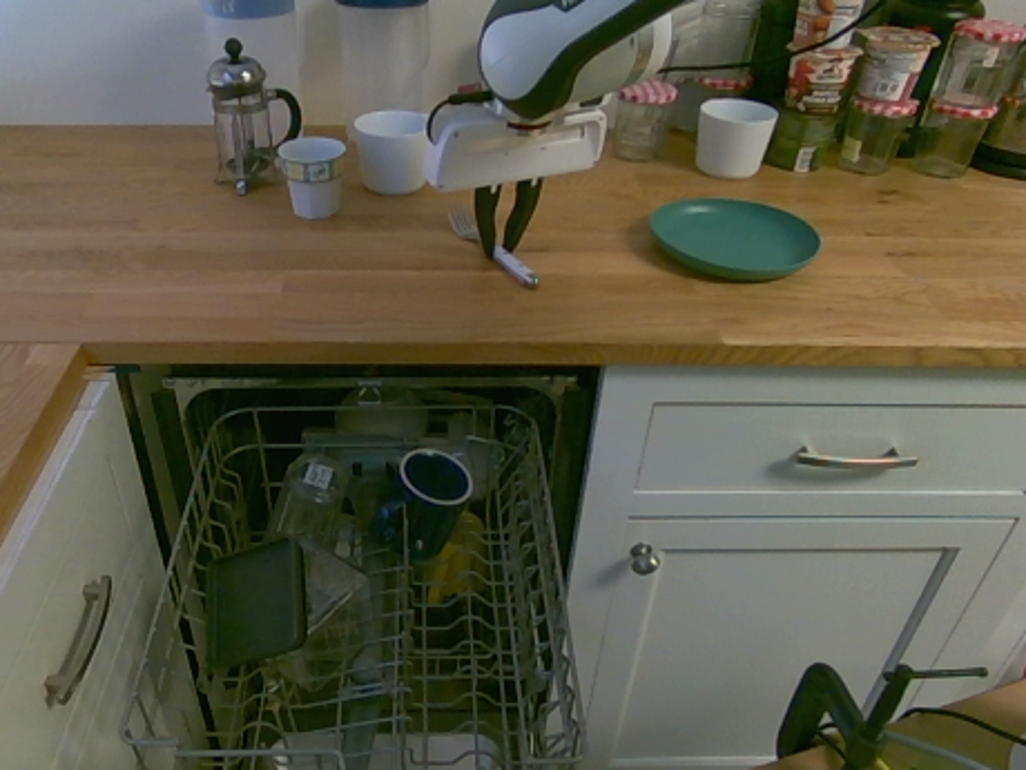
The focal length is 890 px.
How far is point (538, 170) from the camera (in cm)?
93.6
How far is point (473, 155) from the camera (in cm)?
89.1
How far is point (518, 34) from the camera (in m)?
0.697
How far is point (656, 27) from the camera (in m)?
0.744
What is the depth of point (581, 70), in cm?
69.8
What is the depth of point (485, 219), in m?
0.962
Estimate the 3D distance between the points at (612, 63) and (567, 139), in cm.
19.3
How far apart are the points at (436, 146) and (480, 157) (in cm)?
4.9
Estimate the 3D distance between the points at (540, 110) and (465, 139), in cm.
15.7
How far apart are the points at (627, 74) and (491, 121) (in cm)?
15.8
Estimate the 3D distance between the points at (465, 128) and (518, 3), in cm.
17.7
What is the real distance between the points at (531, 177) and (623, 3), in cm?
31.7
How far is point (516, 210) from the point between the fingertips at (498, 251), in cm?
5.1
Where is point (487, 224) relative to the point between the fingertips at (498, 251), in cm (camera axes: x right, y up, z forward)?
-1.7, 1.9, -4.7
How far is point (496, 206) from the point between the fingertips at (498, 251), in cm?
7.0
